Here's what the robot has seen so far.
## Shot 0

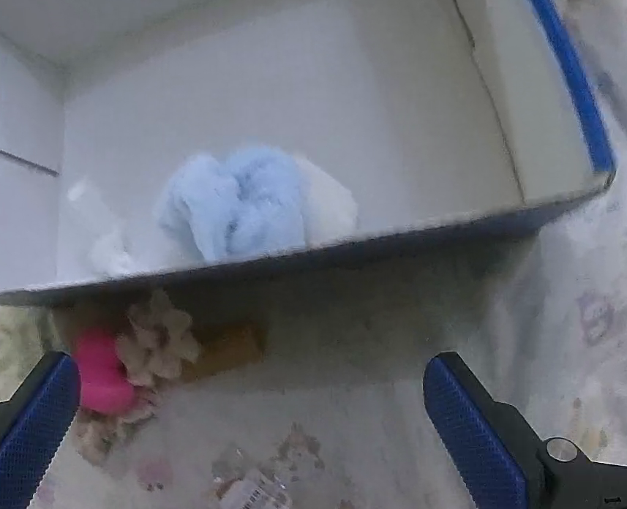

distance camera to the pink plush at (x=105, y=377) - 218 millimeters.
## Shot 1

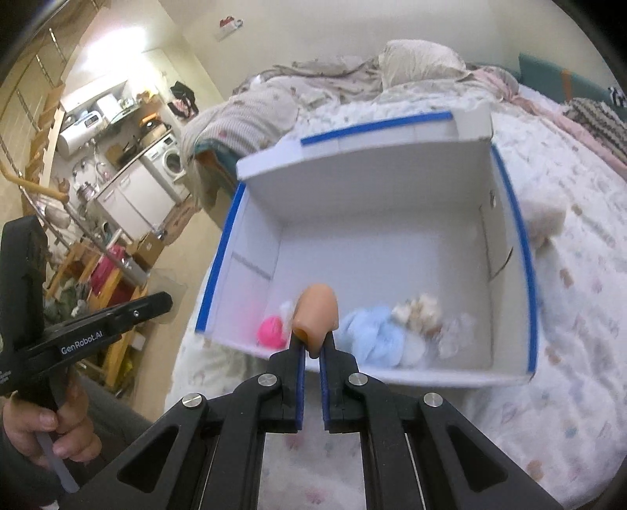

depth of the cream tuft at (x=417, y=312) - 224 millimeters.
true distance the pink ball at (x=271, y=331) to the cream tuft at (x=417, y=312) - 184 millimeters.
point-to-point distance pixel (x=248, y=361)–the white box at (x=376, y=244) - 249 millimeters.
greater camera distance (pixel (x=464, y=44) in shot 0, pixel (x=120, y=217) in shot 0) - Pixel (x=120, y=217) in shot 0.
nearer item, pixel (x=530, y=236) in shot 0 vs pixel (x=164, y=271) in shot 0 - Pixel (x=164, y=271) in shot 0.
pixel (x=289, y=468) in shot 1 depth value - 211 millimeters.
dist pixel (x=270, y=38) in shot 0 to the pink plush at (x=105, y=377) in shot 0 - 235 millimeters.
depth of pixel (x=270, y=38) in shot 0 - 274 millimeters.
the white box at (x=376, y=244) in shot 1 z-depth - 326 millimeters.
